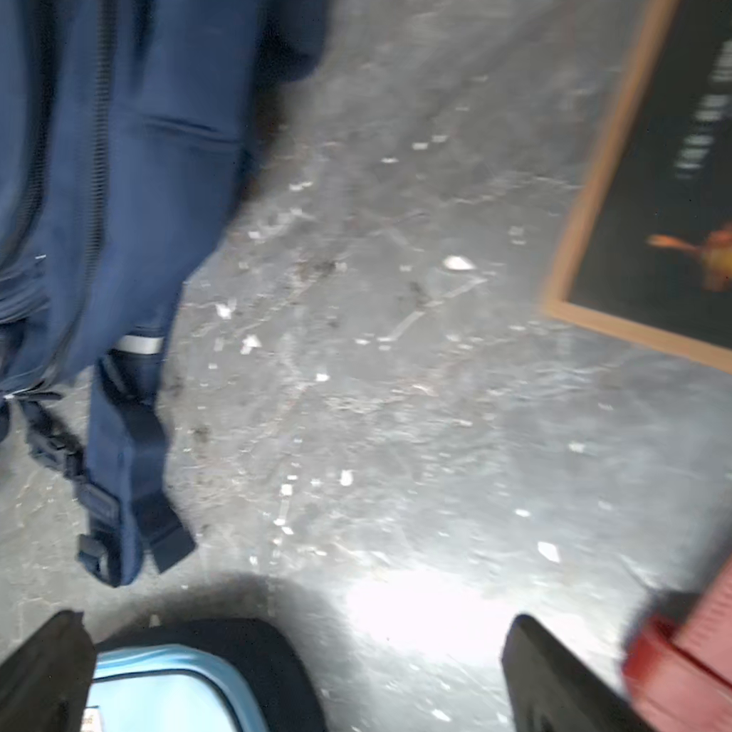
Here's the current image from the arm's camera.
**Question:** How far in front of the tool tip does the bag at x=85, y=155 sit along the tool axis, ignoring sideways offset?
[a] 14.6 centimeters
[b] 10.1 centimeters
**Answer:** [a]

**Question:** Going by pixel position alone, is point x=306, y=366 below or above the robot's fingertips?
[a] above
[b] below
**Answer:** [a]

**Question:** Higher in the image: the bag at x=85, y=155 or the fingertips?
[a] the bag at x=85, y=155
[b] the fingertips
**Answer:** [a]

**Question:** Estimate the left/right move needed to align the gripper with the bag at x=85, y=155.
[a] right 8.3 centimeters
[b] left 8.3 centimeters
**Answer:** [b]

